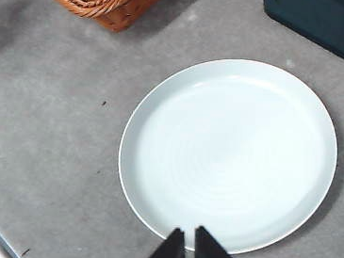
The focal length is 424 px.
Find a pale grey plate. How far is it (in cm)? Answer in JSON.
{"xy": [162, 187], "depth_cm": 36.9}
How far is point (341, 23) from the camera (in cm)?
41.5
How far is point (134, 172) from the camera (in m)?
0.38
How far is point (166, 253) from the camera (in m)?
0.10
